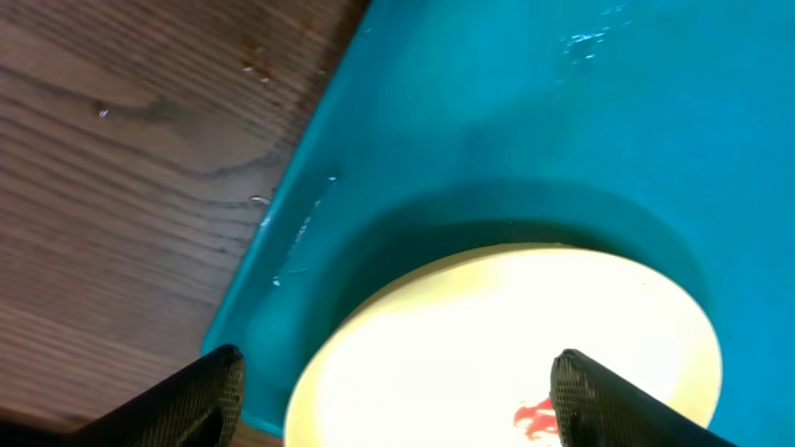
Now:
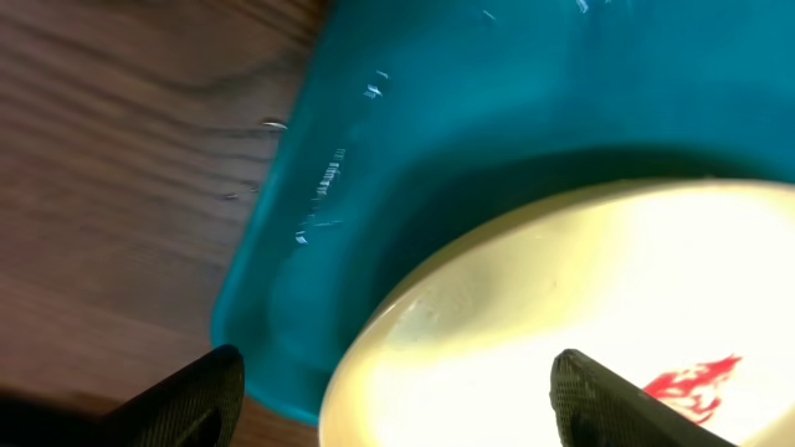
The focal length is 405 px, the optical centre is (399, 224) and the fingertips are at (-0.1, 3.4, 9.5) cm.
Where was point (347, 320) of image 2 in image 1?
[308, 347]
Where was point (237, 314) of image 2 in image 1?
[223, 341]
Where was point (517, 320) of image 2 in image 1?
[430, 350]
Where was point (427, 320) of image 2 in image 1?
[369, 344]
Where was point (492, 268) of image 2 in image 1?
[416, 305]
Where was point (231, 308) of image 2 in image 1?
[219, 336]
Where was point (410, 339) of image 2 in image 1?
[356, 361]
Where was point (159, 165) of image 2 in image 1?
[171, 226]
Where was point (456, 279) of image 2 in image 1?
[392, 310]
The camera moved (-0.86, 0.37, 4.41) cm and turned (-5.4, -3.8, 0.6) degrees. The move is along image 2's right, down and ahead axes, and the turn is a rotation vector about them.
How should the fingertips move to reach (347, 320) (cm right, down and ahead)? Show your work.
Match in image 1: (308, 347)
Lens distortion: small
Without the rotation = (308, 347) rotated by (5.4, 3.8, -0.6) degrees = (339, 306)
Shift in y = 306 − 320 = -14 px
Pixels from centre = 306 − 224 = 82 px
Depth = (focal length × move down − pixels from centre × move ahead) / shift = (405 × 0.37 − 82 × 4.41) / (-14) = (149.85 − 361.62) / (-14) = -211.77 / (-14) = 15.1 cm
Right of the camera = (x − centre x) × depth / focal length = (347 − 399) × 15.1 / 405 = -1.9 cm
Down from the camera = (y − centre y) × depth / focal length = (320 − 224) × 15.1 / 405 = 3.6 cm
From the fingertips = (right, down, depth) − fingertips = (-1.9, 3.6, 15.1) − (-0.1, 3.4, 9.5) = (-1.8, 0.2, 5.6) cm
Between the fingers? no
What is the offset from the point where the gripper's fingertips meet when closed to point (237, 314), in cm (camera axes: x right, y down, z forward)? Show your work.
Match in image 1: (223, 341)
Lens distortion: small, but the shift is too small to rely on once the turn is undone
Depth by eye ≈ 13.4 cm
Right of the camera = (x − centre x) × depth / focal length = (237 − 399) × 13.4 / 405 = -5.4 cm
Down from the camera = (y − centre y) × depth / focal length = (314 − 224) × 13.4 / 405 = 3.0 cm
From the fingertips = (right, down, depth) − fingertips = (-5.4, 3.0, 13.4) − (-0.1, 3.4, 9.5) = (-5.3, -0.4, 3.9) cm
Between the fingers? no
